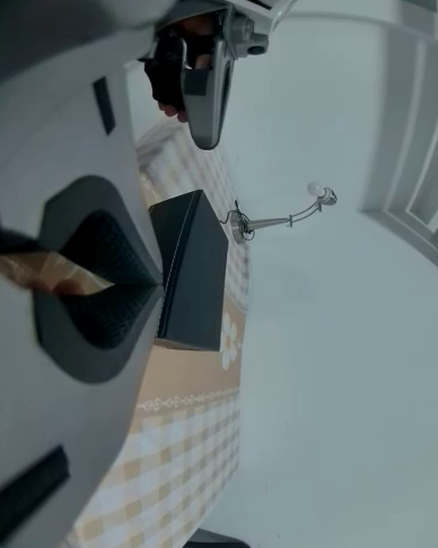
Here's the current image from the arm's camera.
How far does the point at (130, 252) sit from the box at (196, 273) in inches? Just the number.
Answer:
5.0
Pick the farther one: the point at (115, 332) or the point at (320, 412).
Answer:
point at (320, 412)
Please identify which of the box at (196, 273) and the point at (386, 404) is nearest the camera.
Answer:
box at (196, 273)
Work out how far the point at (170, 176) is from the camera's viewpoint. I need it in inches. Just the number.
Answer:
12.9
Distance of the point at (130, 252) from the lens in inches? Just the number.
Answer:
3.0
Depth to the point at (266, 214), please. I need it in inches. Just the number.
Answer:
36.7
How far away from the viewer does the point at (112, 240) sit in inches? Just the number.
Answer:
2.7
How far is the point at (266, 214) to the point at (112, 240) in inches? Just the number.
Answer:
38.6
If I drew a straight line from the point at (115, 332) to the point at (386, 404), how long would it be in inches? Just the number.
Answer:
32.0
